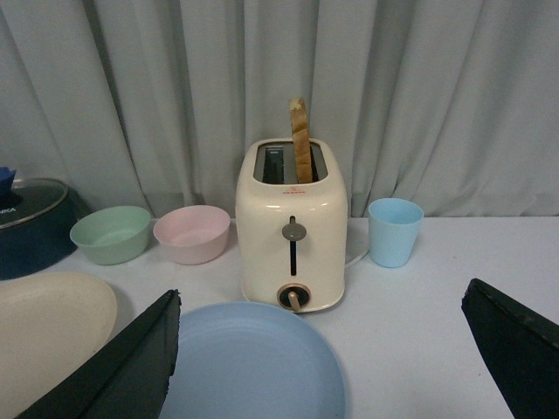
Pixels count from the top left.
[request] To bring the toaster seen at <292, 223> to the blue cup seen at <387, 243>, should the robot move it toward the left or the right side of the image?
[reply] right
[request] Determine if the cream plate seen at <57, 314> sits right or left of the blue cup seen at <387, 243> in the picture.
[reply] left
[request] To reach the blue plate seen at <253, 361>, does the blue cup seen at <387, 243> need to go left or right, judging by the image?
[reply] left
[request] Compared to the toaster seen at <292, 223>, is the cream plate seen at <57, 314> down or up on screen?
[reply] down
[request] Looking from the toaster seen at <292, 223> in the image, is the blue plate seen at <253, 361> up or down?
[reply] down
